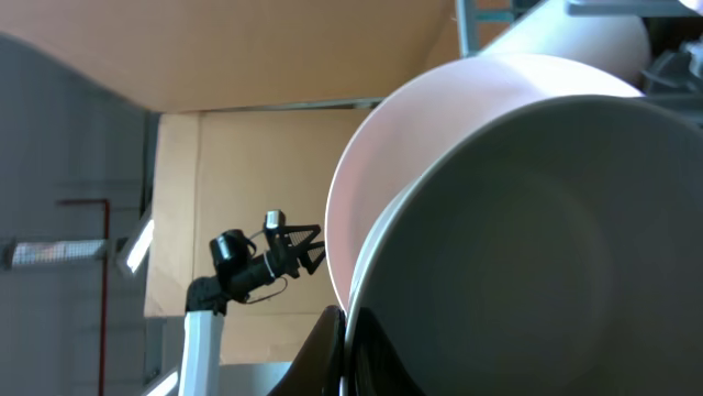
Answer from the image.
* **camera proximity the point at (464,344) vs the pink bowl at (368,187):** The point at (464,344).
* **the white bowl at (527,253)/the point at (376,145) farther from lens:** The point at (376,145).
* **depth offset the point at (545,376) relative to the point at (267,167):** -1041 millimeters.
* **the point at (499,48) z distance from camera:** 218 millimeters.
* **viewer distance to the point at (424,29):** 693 millimeters.
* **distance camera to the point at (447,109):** 203 millimeters.
